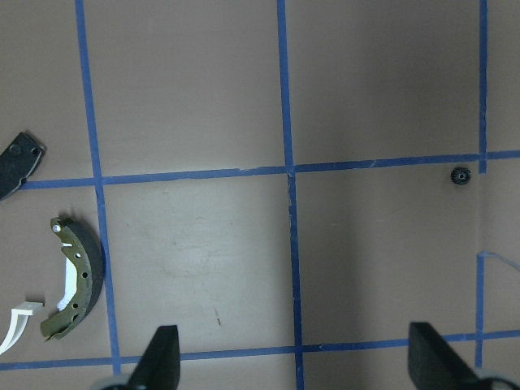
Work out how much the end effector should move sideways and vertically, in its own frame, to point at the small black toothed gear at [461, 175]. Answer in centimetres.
23.3 centimetres to the right, then 4.9 centimetres up
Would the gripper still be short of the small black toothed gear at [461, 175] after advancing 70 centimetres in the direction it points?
no
